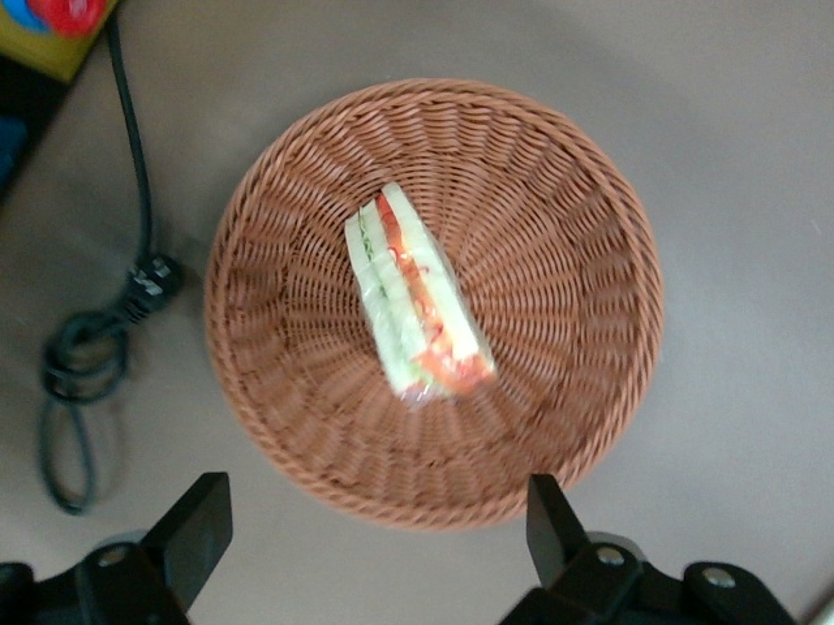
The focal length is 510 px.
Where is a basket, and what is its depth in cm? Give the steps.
Location: (562, 197)
Edge pixels: (273, 143), (593, 462)
Apparent size = √((593 - 273)² + (462 - 143)²) = 452 px
Real size ≈ 28.8 cm
Depth = focal length × real size / apparent size = 510 × 28.8 / 452 = 32.5 cm
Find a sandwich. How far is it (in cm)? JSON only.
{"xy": [413, 313], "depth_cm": 26.8}
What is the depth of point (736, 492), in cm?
38.8
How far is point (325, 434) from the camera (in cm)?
36.7
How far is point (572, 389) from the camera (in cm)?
35.7
